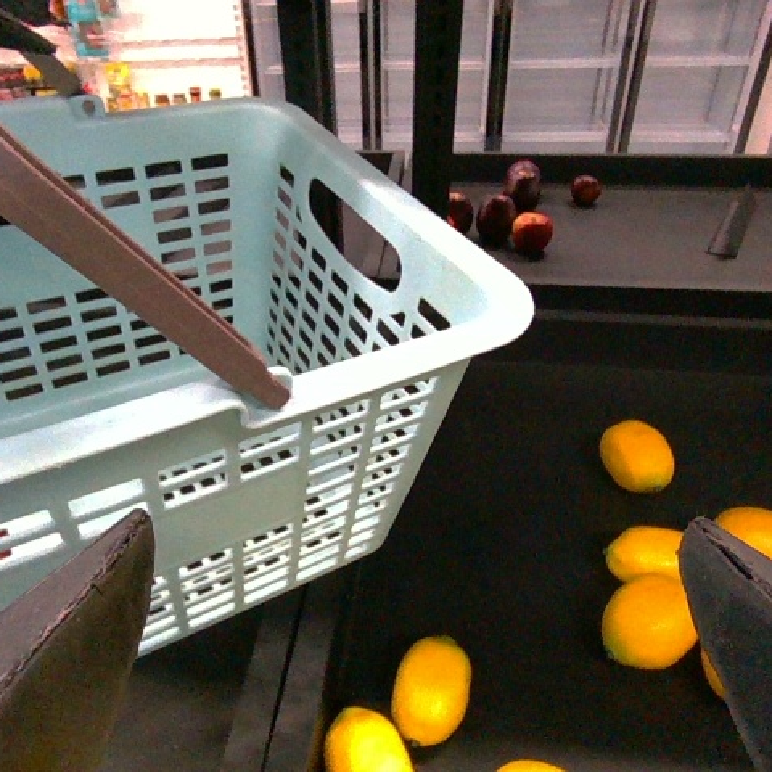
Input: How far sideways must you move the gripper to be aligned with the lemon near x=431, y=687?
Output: right: 1.6 inches
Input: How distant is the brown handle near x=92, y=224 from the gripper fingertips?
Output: ~4.3 inches
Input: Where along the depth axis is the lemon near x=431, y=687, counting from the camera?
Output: ~17.9 inches
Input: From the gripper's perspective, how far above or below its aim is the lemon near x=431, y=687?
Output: down: 13.3 inches
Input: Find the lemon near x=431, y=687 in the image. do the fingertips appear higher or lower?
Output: higher
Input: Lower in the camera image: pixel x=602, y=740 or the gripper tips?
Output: pixel x=602, y=740
